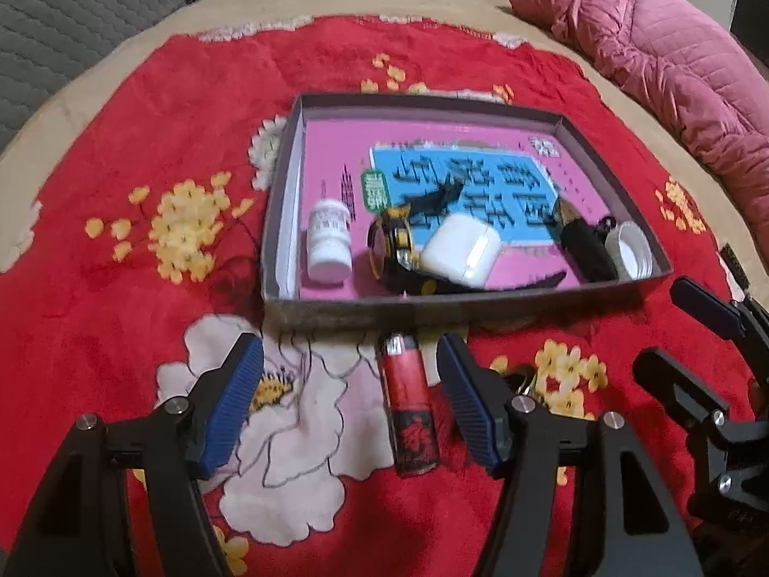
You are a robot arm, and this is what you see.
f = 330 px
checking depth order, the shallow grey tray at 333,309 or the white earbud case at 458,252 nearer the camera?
the shallow grey tray

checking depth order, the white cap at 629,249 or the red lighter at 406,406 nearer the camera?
the red lighter

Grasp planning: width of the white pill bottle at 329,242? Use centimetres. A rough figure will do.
3 centimetres

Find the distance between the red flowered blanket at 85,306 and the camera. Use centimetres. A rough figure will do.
17 centimetres

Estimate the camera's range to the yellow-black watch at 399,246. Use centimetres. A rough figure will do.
17 centimetres

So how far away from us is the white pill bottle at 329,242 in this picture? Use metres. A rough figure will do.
0.19 metres

